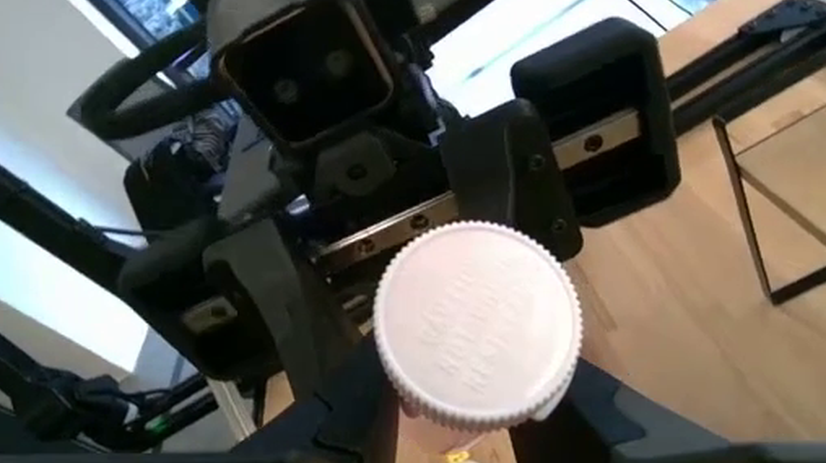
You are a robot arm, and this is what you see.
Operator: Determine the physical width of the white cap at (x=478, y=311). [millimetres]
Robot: 27 mm
